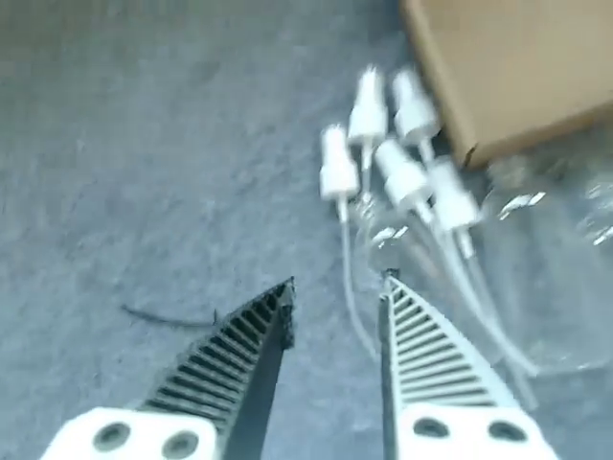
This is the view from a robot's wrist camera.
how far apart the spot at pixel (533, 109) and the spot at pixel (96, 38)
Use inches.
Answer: I'd say 12.5 inches.
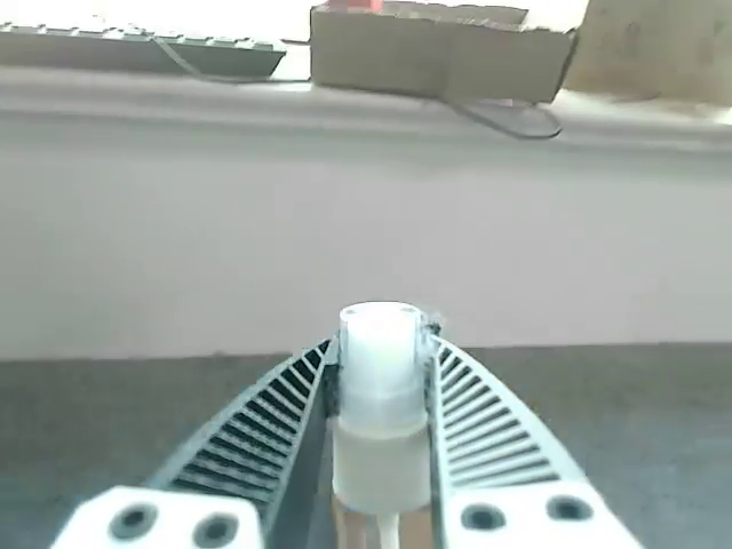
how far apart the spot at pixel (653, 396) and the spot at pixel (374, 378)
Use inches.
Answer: I'd say 20.9 inches.
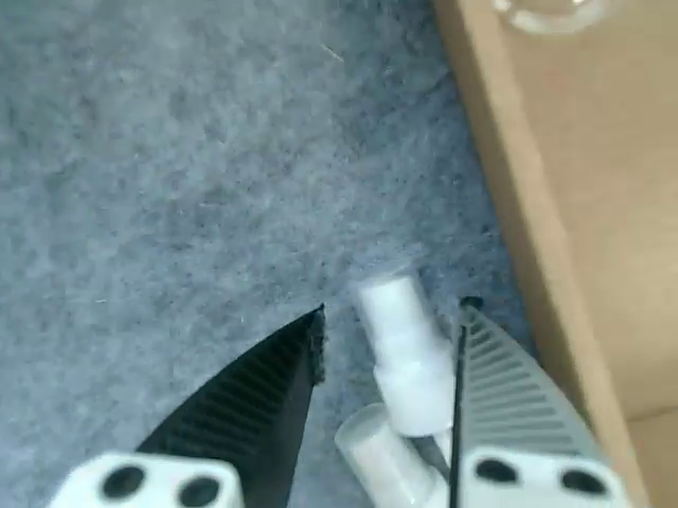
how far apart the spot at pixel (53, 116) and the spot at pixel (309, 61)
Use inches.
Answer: I'd say 2.9 inches.
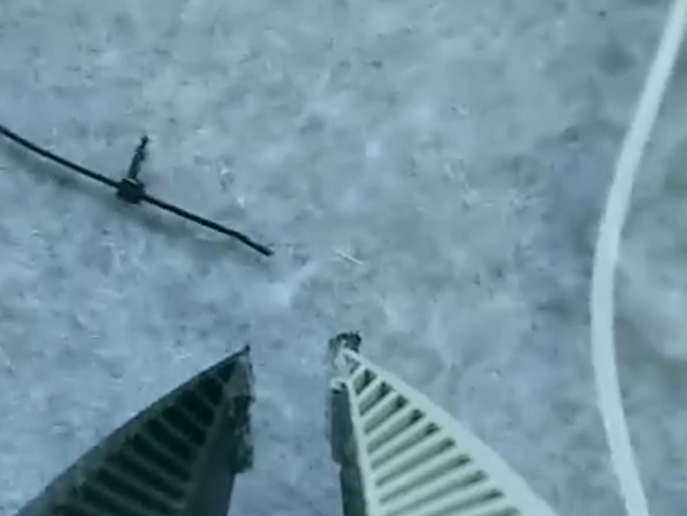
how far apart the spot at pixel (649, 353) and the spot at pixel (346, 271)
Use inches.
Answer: I'd say 2.1 inches.
